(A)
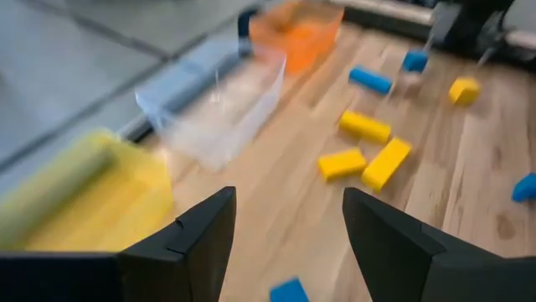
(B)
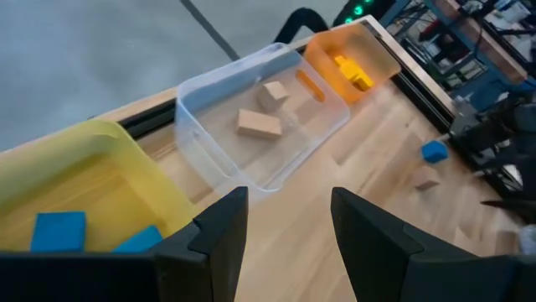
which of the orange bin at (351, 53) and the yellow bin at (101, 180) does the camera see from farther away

orange bin

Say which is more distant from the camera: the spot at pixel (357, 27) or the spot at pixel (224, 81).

spot at pixel (357, 27)

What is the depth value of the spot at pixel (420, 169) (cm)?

48.7

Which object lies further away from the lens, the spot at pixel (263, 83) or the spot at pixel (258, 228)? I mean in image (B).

spot at pixel (263, 83)

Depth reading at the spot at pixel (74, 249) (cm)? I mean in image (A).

29.6

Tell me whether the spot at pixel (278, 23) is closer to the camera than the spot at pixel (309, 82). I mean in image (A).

Nope.

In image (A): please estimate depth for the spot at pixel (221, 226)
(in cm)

8.0

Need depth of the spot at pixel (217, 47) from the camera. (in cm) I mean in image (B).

163.6

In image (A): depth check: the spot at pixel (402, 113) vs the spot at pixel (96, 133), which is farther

spot at pixel (402, 113)

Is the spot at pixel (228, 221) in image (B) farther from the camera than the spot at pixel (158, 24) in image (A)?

Nope.

